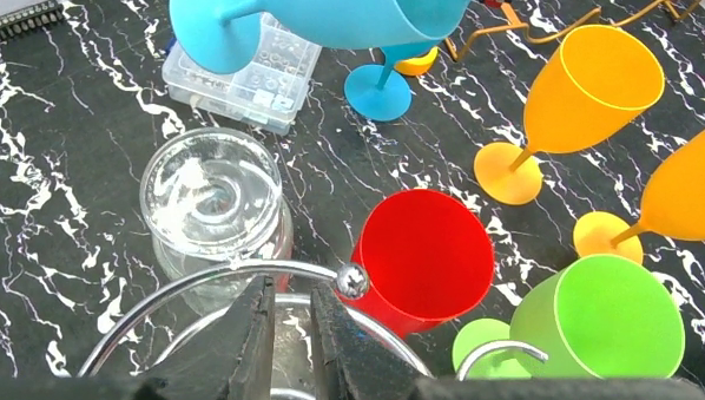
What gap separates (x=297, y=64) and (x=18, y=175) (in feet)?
0.933

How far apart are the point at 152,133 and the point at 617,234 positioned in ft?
1.587

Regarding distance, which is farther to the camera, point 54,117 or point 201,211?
point 54,117

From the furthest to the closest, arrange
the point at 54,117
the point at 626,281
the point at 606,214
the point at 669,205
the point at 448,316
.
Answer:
the point at 606,214
the point at 54,117
the point at 669,205
the point at 626,281
the point at 448,316

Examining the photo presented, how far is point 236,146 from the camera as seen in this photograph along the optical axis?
19.9 cm

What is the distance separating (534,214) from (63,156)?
0.471 metres

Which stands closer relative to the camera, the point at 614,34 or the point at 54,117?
the point at 614,34

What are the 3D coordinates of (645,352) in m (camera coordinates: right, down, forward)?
(0.186, 0.097, 0.337)

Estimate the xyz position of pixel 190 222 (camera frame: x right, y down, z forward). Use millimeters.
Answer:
(-63, 9, 193)

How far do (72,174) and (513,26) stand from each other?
53.1cm

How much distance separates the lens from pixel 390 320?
0.314m

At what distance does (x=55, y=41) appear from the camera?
0.511 meters

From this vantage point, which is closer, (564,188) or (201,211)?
(201,211)

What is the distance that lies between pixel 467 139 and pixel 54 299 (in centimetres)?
43.4

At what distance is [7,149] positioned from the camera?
44.8cm

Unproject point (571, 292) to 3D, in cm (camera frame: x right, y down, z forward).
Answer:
(15.3, 6.5, 37.1)

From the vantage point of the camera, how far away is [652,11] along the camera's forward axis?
733mm

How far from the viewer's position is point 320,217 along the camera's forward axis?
0.489m

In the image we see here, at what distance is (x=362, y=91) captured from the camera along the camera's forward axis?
56.3 centimetres

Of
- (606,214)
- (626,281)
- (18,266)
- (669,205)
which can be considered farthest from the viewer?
(606,214)

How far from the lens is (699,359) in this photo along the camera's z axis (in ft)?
1.676

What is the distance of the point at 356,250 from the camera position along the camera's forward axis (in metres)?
0.313

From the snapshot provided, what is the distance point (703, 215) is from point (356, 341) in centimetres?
41.3
